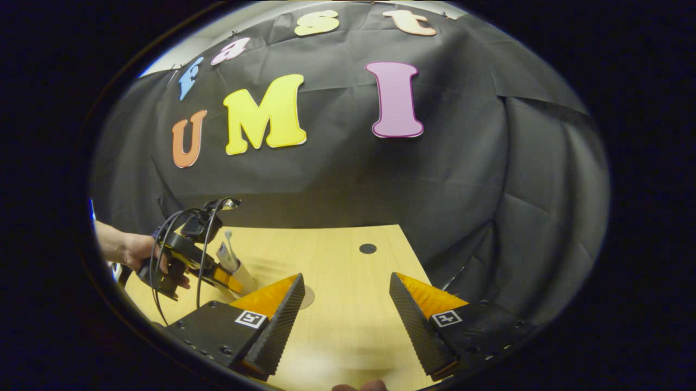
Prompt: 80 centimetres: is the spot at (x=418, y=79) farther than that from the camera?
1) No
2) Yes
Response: 1

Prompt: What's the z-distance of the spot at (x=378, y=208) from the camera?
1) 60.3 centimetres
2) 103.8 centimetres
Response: 1

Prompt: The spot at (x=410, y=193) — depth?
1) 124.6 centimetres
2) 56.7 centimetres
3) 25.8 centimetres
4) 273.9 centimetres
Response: 2

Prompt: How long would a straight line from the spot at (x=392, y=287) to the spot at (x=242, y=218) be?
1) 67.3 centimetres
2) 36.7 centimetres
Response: 1

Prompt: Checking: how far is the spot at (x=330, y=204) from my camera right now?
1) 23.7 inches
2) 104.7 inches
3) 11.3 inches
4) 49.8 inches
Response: 1

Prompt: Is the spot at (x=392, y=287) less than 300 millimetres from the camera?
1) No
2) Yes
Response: 2

